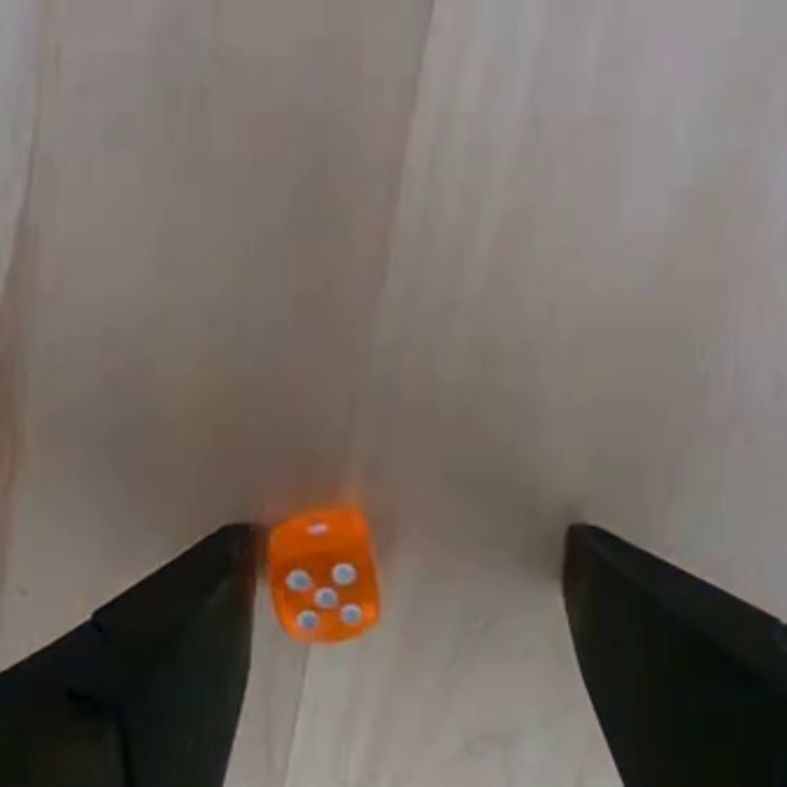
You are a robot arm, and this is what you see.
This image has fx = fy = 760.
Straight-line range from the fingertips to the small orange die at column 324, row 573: 1.4 cm.
